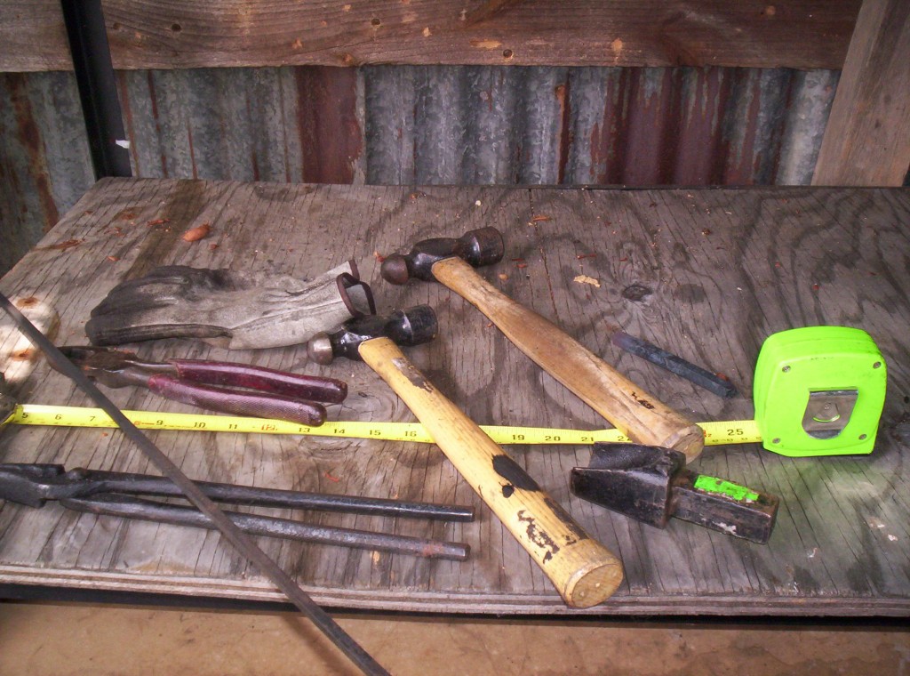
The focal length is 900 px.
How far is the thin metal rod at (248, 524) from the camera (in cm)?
55.9
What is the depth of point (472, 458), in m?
0.567
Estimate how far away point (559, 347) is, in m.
0.703
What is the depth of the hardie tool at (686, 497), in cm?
56.0
